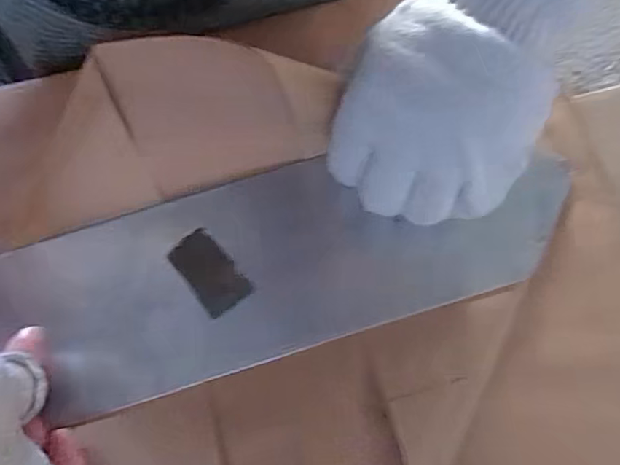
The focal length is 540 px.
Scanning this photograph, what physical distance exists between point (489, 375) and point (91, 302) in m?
0.212

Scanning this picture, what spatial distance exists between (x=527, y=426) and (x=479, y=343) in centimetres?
4.3

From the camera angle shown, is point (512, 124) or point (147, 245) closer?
point (512, 124)

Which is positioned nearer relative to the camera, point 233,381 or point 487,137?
point 487,137

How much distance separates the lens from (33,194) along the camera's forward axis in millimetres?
290

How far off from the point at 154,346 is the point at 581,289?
0.226 metres

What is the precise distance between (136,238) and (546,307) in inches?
8.71

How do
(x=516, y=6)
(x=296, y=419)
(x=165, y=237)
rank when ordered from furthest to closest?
1. (x=165, y=237)
2. (x=296, y=419)
3. (x=516, y=6)

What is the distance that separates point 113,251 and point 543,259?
233mm

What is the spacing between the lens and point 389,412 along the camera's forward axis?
25.6cm

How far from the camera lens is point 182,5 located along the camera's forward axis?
309mm

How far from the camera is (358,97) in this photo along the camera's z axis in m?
0.244

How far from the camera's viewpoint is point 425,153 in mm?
237

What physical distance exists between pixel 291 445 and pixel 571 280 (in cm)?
16.7

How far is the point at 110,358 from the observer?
0.921 feet

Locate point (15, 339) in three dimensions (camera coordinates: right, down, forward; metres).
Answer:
(-0.153, 0.056, 0.278)

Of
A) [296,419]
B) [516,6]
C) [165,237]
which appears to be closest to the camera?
[516,6]

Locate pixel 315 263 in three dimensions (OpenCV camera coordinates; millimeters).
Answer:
(3, 16, 285)

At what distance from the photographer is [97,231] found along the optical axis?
0.300 metres

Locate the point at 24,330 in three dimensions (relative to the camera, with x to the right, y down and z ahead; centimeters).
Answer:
(-15.1, 5.2, 28.1)

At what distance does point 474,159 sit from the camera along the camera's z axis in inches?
9.27

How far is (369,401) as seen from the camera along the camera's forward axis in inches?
10.20

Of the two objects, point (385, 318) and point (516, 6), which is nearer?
point (516, 6)
